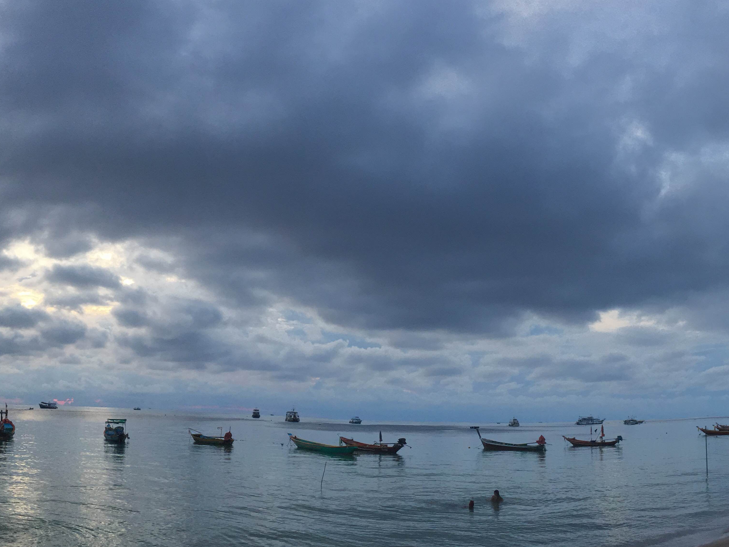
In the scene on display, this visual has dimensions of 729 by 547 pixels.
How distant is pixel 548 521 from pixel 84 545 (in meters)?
15.9

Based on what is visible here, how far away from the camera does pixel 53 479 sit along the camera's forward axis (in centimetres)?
4878

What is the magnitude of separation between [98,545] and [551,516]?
653 inches

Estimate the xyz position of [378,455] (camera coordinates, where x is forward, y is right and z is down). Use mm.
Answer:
(79790, 1001, 15376)

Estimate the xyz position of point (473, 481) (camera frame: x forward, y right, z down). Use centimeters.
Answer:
(5373, 609, 1184)

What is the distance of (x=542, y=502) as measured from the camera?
40.8 meters

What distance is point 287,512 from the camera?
1446 inches

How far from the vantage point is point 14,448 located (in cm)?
7798

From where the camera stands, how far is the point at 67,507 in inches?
1427

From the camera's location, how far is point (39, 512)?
113 feet

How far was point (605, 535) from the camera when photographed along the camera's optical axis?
97.3ft

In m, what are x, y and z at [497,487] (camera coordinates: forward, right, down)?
(49.50, 6.89, 11.18)

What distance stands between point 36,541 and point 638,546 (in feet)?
57.4

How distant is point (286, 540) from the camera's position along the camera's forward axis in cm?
2917

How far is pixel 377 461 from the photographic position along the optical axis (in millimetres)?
73893
